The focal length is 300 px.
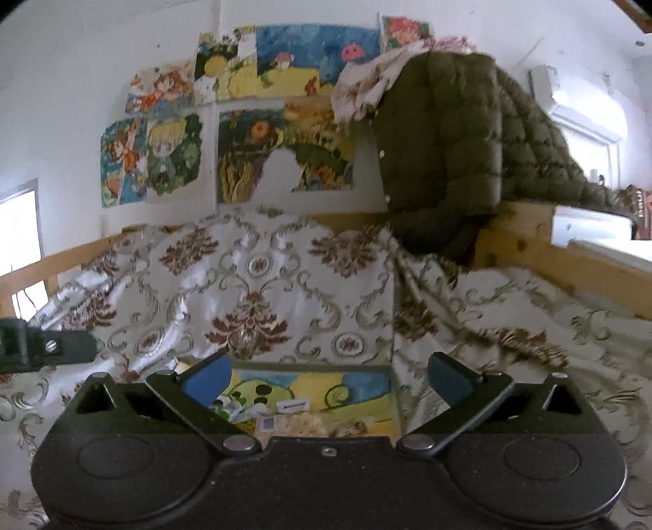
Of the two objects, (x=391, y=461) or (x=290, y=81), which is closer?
(x=391, y=461)

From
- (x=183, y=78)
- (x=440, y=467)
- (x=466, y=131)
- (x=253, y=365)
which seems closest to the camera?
(x=440, y=467)

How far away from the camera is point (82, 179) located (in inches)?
38.71

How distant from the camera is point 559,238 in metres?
0.47

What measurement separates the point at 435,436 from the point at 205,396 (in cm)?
8.1

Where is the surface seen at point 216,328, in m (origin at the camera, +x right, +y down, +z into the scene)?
(-0.222, 0.092, 0.569)

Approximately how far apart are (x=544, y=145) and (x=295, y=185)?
34.58 inches

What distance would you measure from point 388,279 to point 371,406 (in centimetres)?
35.3

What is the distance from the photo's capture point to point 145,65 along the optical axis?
88.7cm

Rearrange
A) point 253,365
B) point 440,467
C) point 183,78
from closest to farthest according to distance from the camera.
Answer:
point 440,467, point 253,365, point 183,78

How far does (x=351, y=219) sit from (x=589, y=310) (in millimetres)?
894

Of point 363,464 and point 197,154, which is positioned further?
point 197,154

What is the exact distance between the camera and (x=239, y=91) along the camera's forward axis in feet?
3.24

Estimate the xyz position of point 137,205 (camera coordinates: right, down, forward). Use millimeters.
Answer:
(-794, -316, 1056)

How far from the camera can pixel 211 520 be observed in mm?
34

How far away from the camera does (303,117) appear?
1.05 meters

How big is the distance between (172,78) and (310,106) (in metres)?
0.61

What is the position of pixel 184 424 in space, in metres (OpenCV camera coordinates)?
(-0.034, 0.034, 0.060)

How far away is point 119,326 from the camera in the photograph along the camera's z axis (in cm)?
51.8

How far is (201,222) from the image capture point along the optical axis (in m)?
0.83

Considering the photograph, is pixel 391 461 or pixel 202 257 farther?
pixel 202 257

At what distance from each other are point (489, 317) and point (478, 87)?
0.58 m

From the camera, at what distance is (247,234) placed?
0.76 meters
